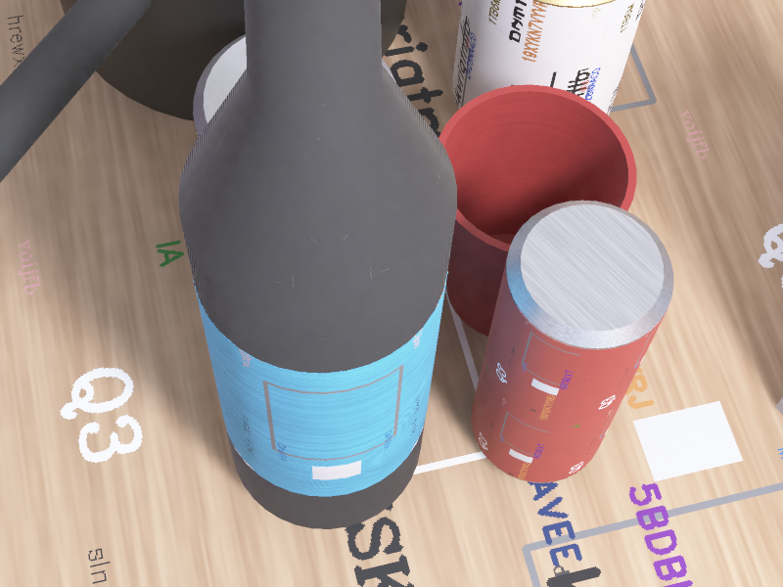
Out of the cup at (523, 176) and the can at (568, 337), which one is the farther away? Answer: cup
Out of the spot at pixel (550, 227) and the spot at pixel (470, 461), which one is the farther away? Answer: spot at pixel (470, 461)
Out of the spot at pixel (279, 229) and the spot at pixel (582, 452), which one is the farther away? Answer: spot at pixel (582, 452)
How far are the can at (568, 337) and the cup at (523, 176) from each other in cm? Roughly is fine. Just the number. Answer: 14
Along the viewing direction, how far away is the spot at pixel (514, 567) in cm? Roughly is fine. Just the number. Answer: 50
Let me know the depth of the spot at pixel (782, 392). Use cm. Roughly is fine. Just the number. Answer: 54
